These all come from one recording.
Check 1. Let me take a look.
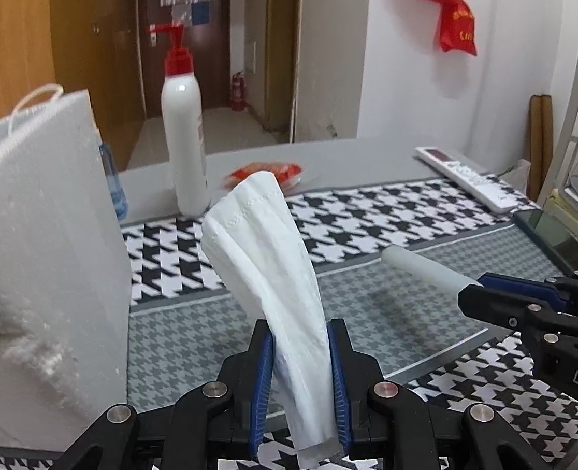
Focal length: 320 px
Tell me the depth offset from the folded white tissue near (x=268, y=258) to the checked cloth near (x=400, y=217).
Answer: I'd say 21.3 centimeters.
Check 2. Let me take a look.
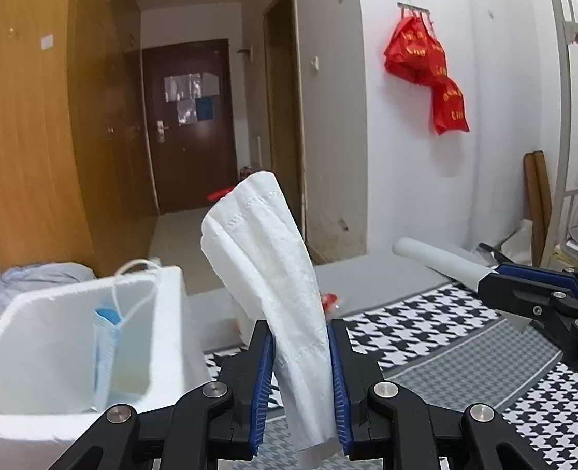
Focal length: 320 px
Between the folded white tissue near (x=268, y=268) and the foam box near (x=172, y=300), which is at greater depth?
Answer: My answer is the foam box.
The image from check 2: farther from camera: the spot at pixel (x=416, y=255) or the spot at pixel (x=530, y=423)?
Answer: The spot at pixel (x=416, y=255) is deeper.
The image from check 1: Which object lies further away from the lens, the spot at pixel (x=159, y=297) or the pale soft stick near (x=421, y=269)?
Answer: The spot at pixel (x=159, y=297) is the farther one.
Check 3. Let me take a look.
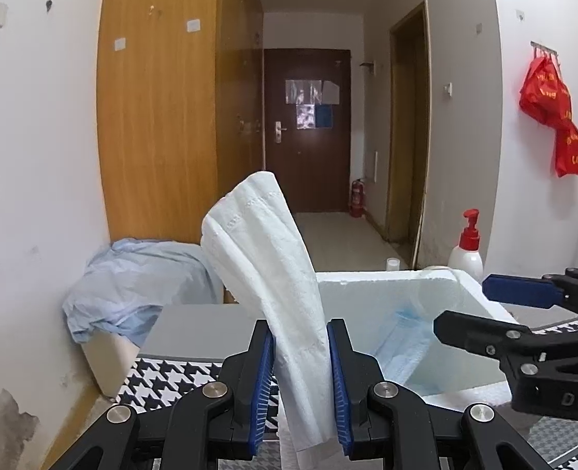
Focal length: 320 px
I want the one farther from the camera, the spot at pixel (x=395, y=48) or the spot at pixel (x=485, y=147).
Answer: I'd go with the spot at pixel (x=395, y=48).
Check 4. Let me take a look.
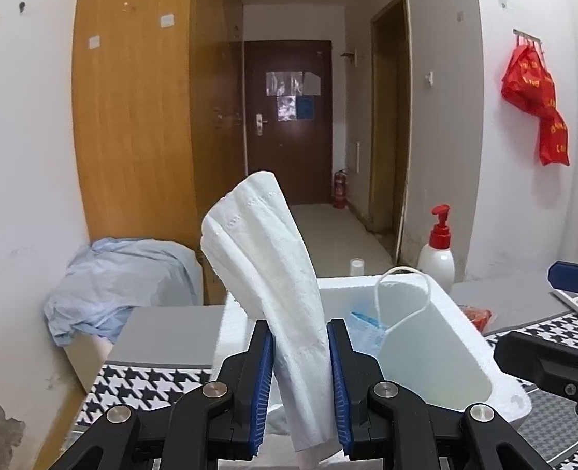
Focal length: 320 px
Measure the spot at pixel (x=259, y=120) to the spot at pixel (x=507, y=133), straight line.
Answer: I get 293.5 centimeters.
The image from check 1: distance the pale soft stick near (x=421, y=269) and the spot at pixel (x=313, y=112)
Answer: Somewhere around 177.6 centimeters.
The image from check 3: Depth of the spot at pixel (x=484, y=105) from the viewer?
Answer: Looks like 126.5 centimeters.
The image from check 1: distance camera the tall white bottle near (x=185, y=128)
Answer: The camera is 27.6 centimeters from the tall white bottle near (x=185, y=128).
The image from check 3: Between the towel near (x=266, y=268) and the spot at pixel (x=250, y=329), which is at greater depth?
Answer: The spot at pixel (x=250, y=329) is further.
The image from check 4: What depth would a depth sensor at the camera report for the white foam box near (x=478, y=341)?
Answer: About 18.0 centimeters from the camera.
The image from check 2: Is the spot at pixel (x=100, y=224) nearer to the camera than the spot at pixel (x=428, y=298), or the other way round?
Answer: the spot at pixel (x=428, y=298)
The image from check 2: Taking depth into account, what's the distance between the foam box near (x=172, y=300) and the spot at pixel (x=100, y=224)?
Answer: Around 144.6 centimeters, point to point.
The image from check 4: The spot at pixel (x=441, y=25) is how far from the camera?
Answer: That's 133.4 centimeters.
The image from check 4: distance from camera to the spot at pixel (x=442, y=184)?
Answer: About 160.3 centimeters from the camera.
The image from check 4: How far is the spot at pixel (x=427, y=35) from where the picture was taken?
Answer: Its depth is about 150.1 centimeters.
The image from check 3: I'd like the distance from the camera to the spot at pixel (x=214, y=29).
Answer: The depth is 112.8 centimeters.
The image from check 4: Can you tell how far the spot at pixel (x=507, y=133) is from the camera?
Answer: The spot at pixel (x=507, y=133) sits about 117.9 centimeters away.
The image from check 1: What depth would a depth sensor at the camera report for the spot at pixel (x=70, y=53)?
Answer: It's about 102.3 centimeters away.
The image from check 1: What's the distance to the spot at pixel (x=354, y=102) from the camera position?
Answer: Looks like 133.4 centimeters.
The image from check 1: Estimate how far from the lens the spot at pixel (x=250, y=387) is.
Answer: Somewhere near 8.2 centimeters.
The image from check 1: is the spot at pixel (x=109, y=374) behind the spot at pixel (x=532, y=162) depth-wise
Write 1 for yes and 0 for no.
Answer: 0
